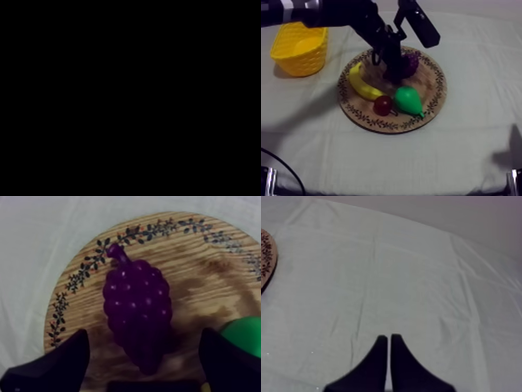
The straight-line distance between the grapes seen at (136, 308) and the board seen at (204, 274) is 0.093 metres.
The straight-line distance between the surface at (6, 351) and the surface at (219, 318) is 0.323 metres.
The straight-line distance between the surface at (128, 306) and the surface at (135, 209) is 0.138 metres.
